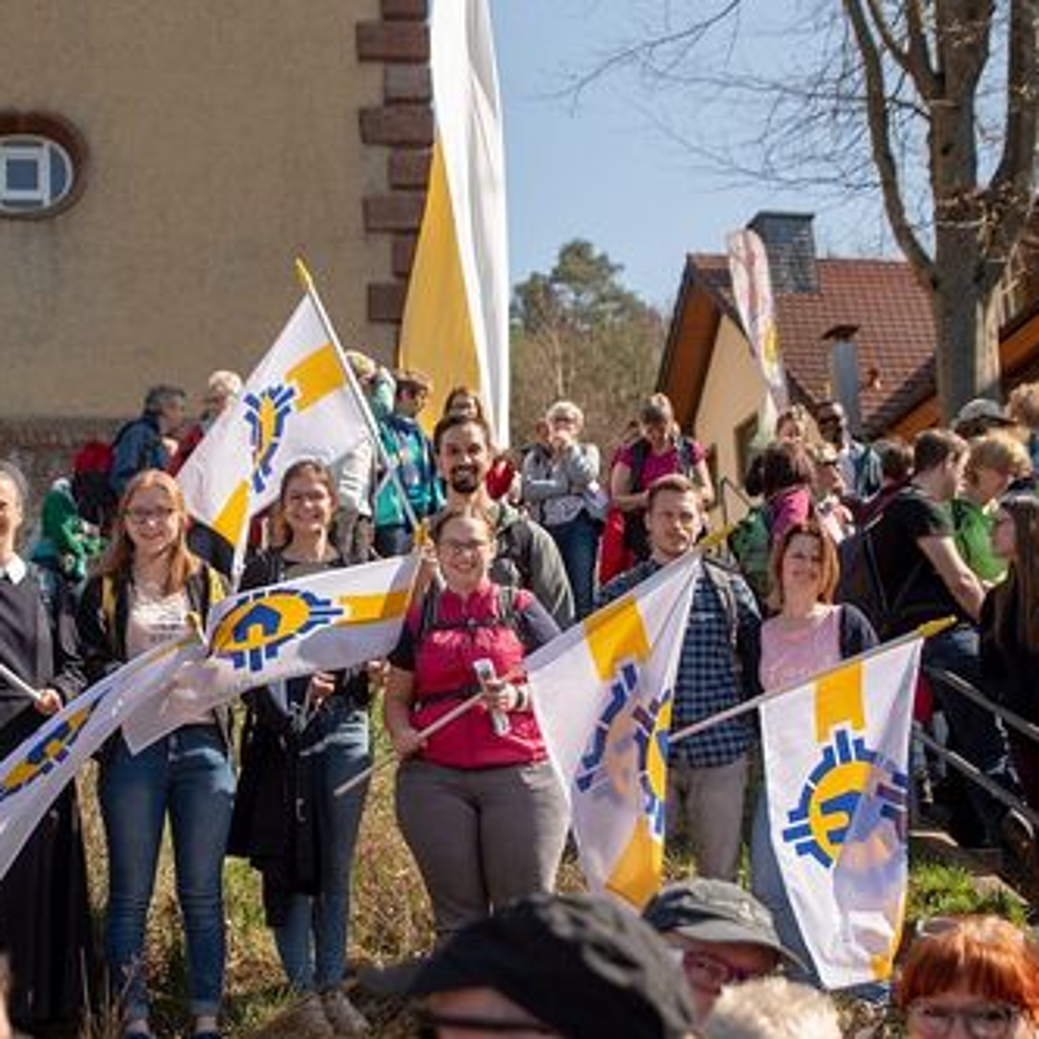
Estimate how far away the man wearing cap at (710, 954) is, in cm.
451.2
